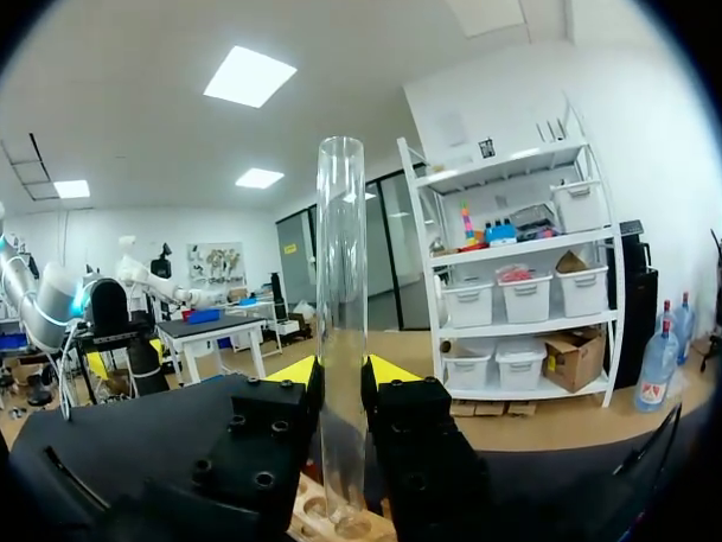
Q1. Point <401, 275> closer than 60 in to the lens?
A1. no

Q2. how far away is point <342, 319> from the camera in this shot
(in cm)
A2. about 9.5 cm

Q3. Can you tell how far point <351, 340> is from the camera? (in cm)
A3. about 9.5 cm

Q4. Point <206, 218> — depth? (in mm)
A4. about 3995 mm

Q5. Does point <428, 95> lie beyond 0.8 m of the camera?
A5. yes

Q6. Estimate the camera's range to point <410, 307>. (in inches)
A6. about 135.4 in

